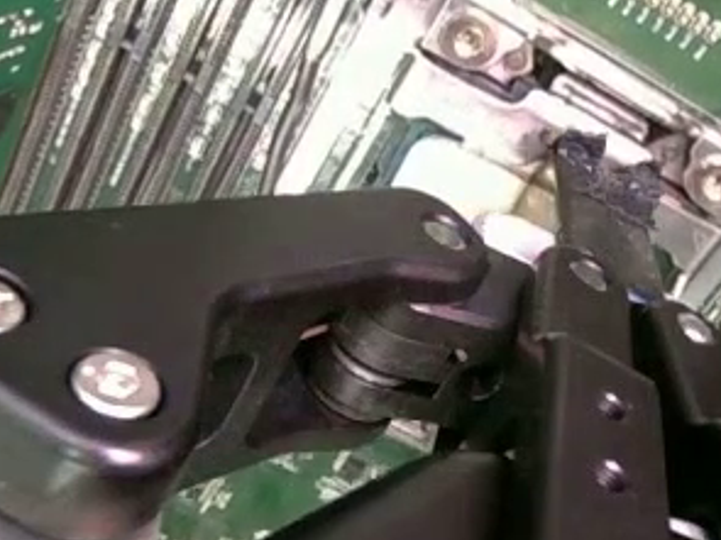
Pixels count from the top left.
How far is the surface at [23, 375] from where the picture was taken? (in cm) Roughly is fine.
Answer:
About 7 cm
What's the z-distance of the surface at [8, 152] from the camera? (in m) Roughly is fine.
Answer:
About 0.16 m
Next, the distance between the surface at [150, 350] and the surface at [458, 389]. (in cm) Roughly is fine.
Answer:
About 5 cm
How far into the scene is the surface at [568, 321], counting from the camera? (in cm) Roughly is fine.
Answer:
About 11 cm
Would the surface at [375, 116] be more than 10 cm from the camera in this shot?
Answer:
Yep
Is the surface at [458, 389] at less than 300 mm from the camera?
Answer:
Yep
